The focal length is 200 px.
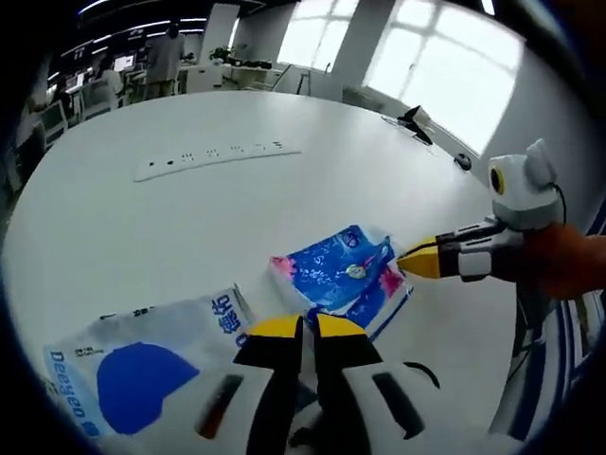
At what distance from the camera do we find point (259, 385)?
4.9 cm

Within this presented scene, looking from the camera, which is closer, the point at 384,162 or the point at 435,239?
the point at 435,239

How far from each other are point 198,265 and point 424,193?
18.57 inches

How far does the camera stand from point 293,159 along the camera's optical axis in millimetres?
333

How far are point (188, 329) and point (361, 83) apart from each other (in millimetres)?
3089

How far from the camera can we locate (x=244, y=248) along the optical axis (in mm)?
186

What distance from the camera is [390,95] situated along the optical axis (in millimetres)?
2026

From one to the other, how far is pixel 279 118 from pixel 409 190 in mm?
382

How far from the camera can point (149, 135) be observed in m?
0.281

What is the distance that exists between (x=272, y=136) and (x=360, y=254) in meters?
0.303

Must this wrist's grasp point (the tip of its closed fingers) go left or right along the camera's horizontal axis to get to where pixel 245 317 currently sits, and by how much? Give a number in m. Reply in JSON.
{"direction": "left", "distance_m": 0.041}

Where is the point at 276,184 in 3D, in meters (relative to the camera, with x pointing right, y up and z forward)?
(-0.045, 0.059, 0.271)

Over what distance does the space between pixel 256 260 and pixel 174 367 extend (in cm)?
12.1

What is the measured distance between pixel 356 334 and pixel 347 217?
194 mm

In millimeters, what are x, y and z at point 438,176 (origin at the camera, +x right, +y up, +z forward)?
(465, 180, 592)

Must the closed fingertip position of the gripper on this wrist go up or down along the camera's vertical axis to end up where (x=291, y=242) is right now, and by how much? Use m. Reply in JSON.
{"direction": "up", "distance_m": 0.035}

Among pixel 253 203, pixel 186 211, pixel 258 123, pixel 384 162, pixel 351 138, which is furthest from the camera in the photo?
pixel 351 138

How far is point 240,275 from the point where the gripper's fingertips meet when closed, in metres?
0.072

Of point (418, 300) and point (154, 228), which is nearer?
point (154, 228)

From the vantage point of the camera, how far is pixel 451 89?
1.398 metres

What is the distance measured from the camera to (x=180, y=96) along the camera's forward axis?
20.00 inches

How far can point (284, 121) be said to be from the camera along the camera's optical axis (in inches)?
18.60

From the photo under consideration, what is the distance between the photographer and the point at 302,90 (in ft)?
8.941

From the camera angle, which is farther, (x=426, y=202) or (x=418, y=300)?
(x=426, y=202)

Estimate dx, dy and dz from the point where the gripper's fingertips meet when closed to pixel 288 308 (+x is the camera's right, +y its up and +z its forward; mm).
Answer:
(-15, -18, 33)

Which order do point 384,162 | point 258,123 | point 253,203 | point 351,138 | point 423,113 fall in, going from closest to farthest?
1. point 253,203
2. point 258,123
3. point 384,162
4. point 351,138
5. point 423,113

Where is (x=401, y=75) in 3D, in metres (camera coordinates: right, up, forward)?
(1.160, 1.913, 1.784)
